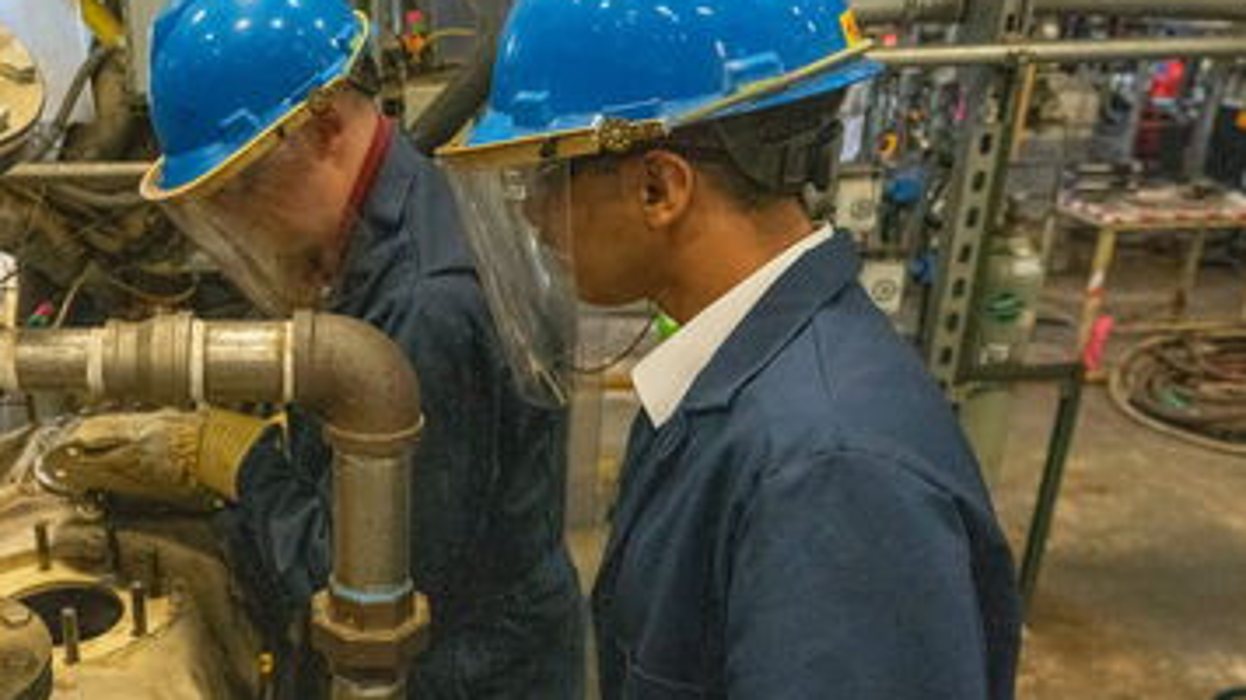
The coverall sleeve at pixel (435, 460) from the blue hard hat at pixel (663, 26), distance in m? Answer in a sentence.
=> A string stretched from the coverall sleeve at pixel (435, 460) to the blue hard hat at pixel (663, 26) would measure 0.60 m.
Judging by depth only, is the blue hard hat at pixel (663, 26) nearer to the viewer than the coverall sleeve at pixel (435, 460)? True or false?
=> True.
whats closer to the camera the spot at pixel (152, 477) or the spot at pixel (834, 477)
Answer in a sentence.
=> For the spot at pixel (152, 477) versus the spot at pixel (834, 477), closer to the camera is the spot at pixel (834, 477).
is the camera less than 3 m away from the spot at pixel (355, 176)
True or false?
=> True.
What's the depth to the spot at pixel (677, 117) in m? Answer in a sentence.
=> The camera is separated from the spot at pixel (677, 117) by 1.02 m.
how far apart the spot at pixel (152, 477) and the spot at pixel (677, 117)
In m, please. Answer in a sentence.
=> The direct distance between the spot at pixel (152, 477) and the spot at pixel (677, 117) works out to 0.76 m.
